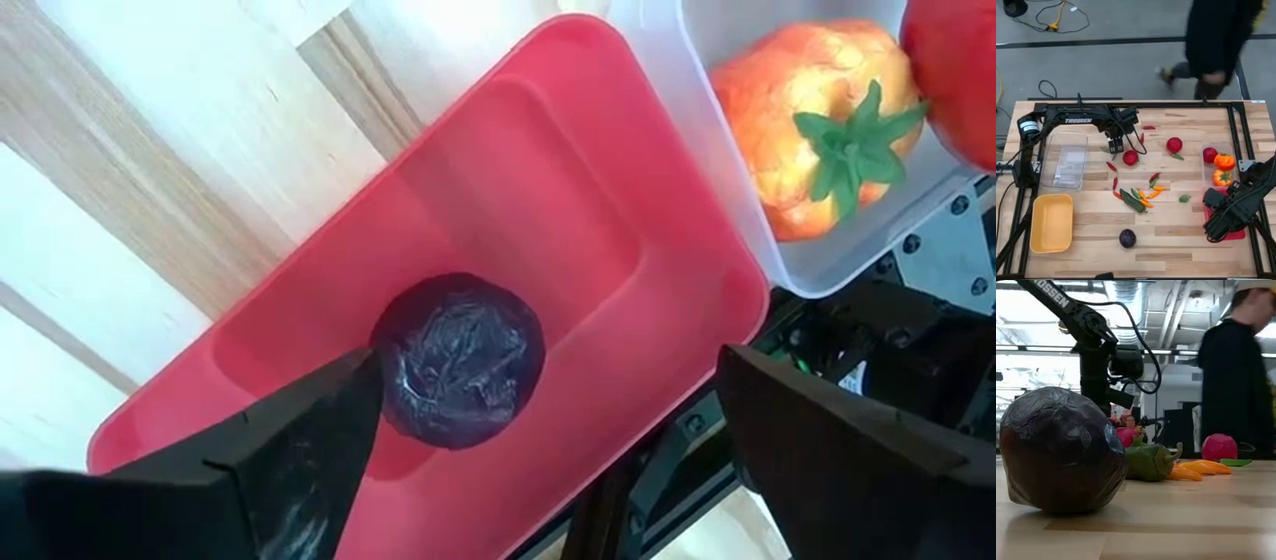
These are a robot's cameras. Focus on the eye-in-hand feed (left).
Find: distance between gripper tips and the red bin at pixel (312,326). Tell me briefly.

The red bin at pixel (312,326) lies roughly 126 millimetres from the fingertips.

